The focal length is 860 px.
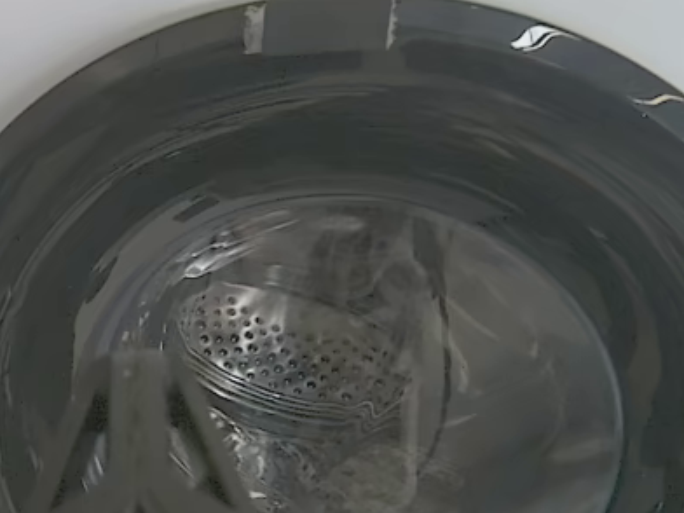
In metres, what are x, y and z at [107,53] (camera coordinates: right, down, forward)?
(-0.118, -0.104, 0.429)

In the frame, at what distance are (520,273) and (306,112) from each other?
143 mm

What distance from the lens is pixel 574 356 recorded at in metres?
0.487

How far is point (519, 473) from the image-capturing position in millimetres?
525

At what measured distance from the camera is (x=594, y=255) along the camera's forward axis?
1.480ft

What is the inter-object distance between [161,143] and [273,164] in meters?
0.058

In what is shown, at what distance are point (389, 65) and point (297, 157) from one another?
0.065m

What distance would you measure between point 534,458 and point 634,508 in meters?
0.056

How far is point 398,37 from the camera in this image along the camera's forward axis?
40.8 centimetres

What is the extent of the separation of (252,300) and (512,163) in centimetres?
16.8

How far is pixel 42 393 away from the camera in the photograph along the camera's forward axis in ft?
1.603

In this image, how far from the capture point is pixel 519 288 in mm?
483

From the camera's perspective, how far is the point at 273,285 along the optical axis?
50.7 centimetres

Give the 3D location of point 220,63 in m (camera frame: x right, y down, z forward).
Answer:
(-0.058, -0.091, 0.412)

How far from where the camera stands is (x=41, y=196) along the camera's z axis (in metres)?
0.433

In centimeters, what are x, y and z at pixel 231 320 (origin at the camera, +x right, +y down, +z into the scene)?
(-6.7, 3.9, 51.7)

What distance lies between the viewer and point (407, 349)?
1.715 ft

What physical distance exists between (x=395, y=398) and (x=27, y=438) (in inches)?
8.90
